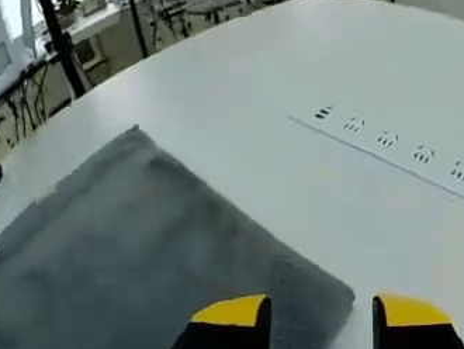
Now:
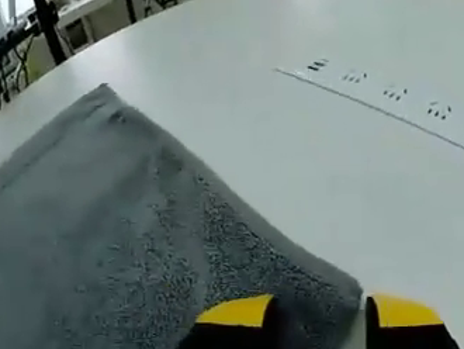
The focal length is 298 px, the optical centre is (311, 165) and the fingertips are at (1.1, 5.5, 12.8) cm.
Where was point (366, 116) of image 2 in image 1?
[362, 162]
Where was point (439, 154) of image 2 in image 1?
[422, 194]
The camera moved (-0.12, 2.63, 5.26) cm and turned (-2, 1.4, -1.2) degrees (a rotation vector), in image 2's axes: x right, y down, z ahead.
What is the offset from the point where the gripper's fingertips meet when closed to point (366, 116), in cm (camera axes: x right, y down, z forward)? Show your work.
Same point in image 1: (362, 162)
Lens distortion: small
Without the rotation = (362, 162) rotated by (2, -1.4, 1.2) degrees = (355, 153)
Disparity in y = 153 − 116 = 37 px
Pixels from centre = 153 − 165 = -12 px
Depth = (focal length × move down − pixels from centre × move ahead) ÷ disparity = (298 × 2.63 − (-12) × 5.26) ÷ 37 = (783.74 − (-63.12)) ÷ 37 = 846.86 ÷ 37 = 22.9 cm
Right of the camera ≈ 4.3 cm
Down from the camera ≈ -3.9 cm
From the fingertips = (right, down, depth) − fingertips = (4.3, -3.9, 22.9) − (1.1, 5.5, 12.8) = (3.2, -9.4, 10.1) cm
Between the fingers? no
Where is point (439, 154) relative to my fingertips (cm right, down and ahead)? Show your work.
Same point in image 1: (422, 194)
Lens distortion: too large to triangulate
Estimated depth ≈ 19.3 cm
Right of the camera ≈ 8.8 cm
Down from the camera ≈ -0.8 cm
From the fingertips = (right, down, depth) − fingertips = (8.8, -0.8, 19.3) − (1.1, 5.5, 12.8) = (7.7, -6.3, 6.5) cm
Between the fingers? no
